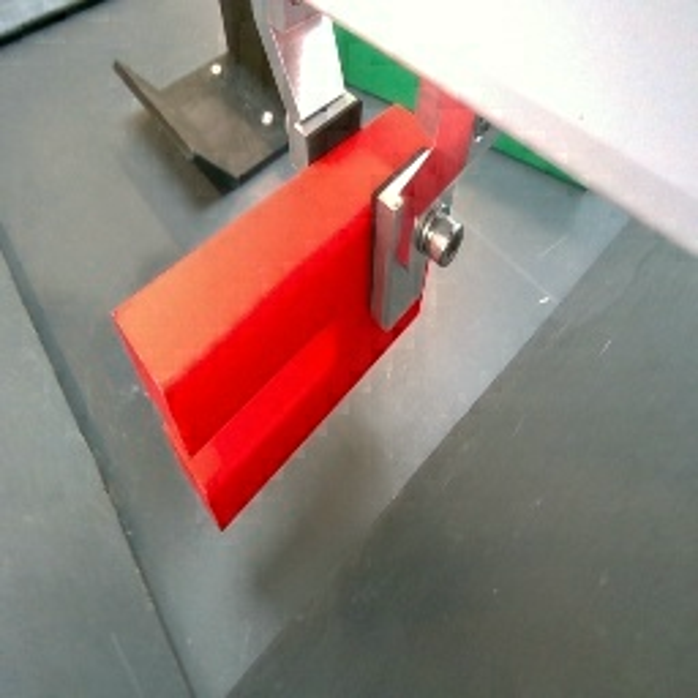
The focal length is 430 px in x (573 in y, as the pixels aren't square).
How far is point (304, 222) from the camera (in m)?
0.116
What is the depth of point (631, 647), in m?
0.097
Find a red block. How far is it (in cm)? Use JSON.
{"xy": [249, 342], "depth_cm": 10.4}
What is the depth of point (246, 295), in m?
0.103
